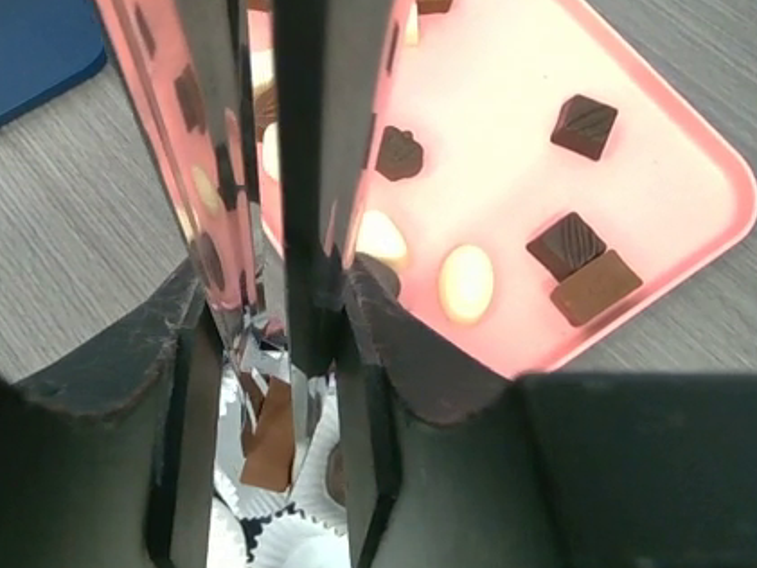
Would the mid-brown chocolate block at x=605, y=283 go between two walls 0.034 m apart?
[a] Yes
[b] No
[a]
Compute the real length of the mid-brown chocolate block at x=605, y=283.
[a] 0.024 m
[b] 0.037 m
[b]
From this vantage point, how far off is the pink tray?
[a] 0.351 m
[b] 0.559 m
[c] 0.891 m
[a]
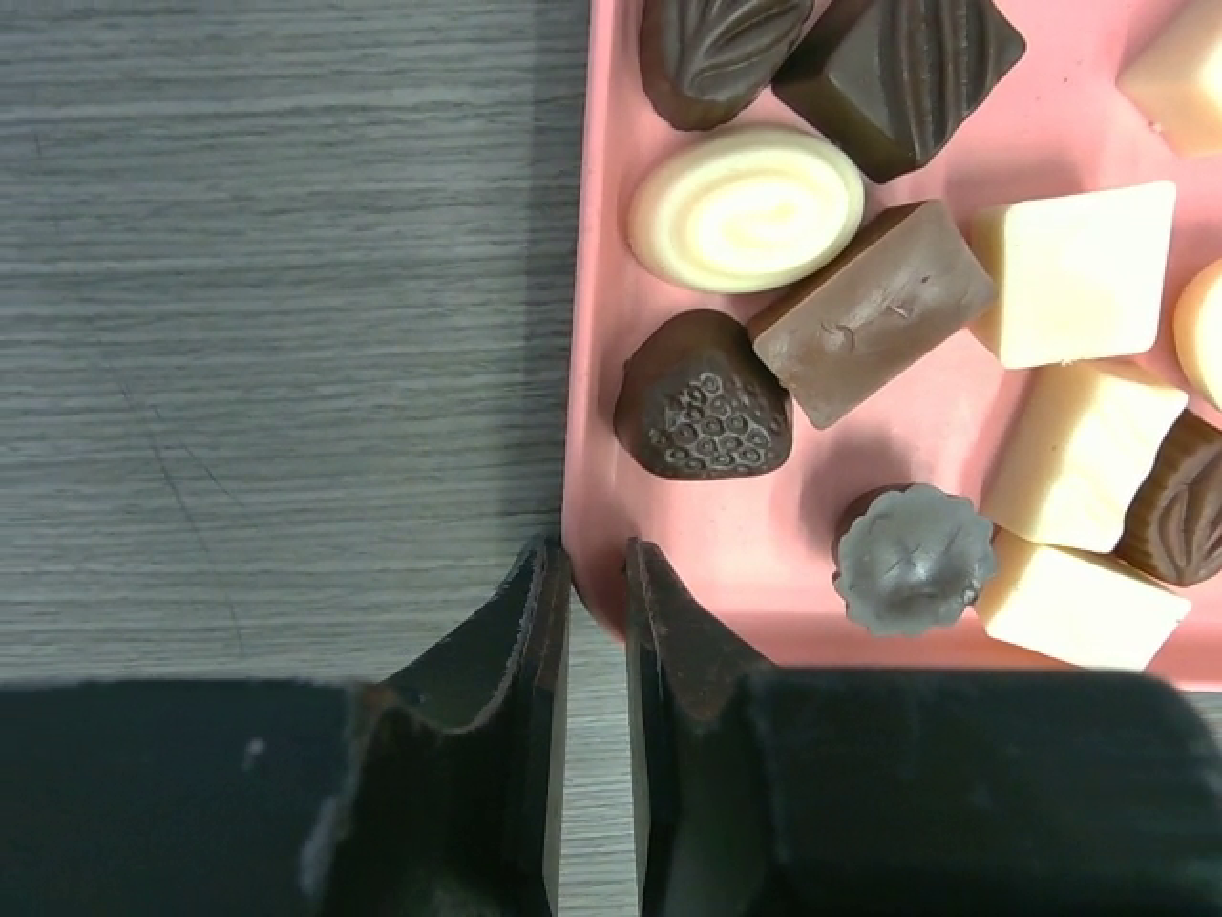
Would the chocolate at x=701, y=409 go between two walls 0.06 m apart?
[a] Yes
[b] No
[a]
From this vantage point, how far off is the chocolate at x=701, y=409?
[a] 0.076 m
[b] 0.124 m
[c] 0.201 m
[b]
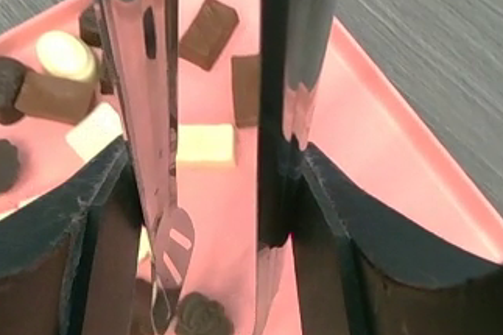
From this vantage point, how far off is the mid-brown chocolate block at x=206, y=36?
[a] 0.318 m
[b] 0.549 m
[a]
